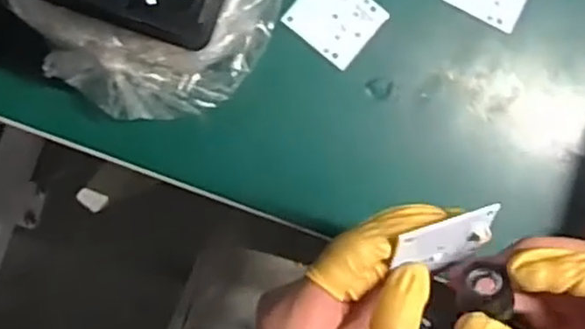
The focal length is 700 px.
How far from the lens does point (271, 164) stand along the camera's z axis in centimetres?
41.2

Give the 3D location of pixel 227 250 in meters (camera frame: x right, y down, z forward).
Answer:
(-0.051, 0.067, 0.554)

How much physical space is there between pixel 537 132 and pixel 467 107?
0.045 meters

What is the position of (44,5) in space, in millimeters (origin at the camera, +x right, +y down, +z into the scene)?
(-112, -72, 312)

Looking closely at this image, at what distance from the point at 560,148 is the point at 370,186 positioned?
11.6cm

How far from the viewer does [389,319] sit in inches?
11.33

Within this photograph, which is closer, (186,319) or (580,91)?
(580,91)

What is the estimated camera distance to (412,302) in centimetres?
28.9

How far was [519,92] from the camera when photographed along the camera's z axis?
16.17 inches

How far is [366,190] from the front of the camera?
411 mm

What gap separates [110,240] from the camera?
1190 millimetres

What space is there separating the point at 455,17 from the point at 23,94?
0.257 m

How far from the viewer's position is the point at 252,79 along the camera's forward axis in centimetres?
40.5

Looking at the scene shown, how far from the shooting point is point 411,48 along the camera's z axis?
1.332 feet

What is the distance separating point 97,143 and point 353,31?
16.3 cm

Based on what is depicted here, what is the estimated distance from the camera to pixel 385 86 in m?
0.406

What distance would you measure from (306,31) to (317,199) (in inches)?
3.90

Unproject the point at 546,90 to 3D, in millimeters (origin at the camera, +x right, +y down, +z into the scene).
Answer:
(152, -44, 411)

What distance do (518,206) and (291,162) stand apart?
0.136m
